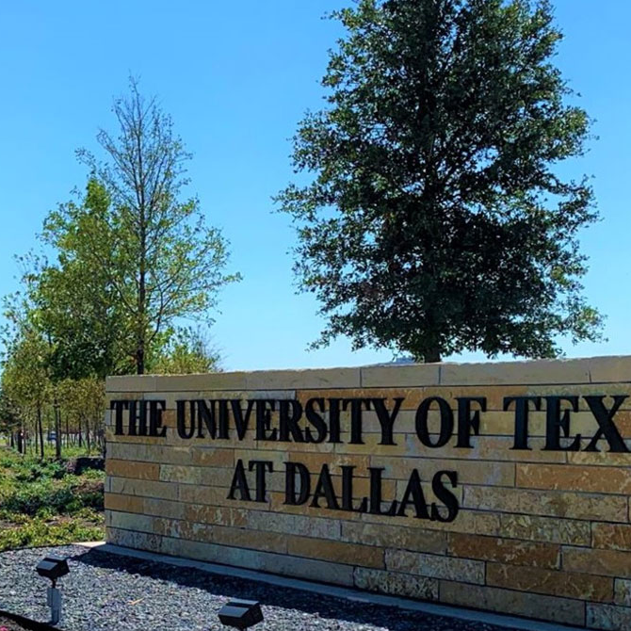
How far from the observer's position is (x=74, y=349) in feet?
74.9

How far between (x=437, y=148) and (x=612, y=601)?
42.4 ft

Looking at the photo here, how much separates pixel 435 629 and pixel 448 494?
4.70 ft

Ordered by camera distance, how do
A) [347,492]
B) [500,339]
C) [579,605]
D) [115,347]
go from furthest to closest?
[115,347], [500,339], [347,492], [579,605]

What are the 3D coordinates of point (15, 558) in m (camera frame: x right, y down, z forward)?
(-3.47, 2.82, 11.66)

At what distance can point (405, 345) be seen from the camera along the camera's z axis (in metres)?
19.8

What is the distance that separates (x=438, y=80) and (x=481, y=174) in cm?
198

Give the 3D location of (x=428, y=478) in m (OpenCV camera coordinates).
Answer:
(1.03, 1.49, 9.03)

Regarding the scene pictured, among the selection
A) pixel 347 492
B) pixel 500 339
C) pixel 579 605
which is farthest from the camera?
pixel 500 339

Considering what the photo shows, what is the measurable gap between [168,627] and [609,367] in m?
4.05

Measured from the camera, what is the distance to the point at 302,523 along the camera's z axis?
10.3m

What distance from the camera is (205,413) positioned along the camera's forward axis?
11648 mm

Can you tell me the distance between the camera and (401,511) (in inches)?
364

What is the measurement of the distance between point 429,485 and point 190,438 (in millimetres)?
3852

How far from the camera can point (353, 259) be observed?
2007cm

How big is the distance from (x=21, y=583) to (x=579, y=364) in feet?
19.6

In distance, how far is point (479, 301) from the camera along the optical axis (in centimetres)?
1850

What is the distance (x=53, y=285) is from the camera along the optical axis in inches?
899

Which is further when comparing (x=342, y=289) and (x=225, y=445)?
(x=342, y=289)

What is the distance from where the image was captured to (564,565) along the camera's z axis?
7.87 meters

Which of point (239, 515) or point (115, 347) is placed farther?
point (115, 347)

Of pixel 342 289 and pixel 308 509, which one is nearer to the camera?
pixel 308 509

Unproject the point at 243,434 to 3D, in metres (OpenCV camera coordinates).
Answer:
(-0.80, 1.33, 11.11)
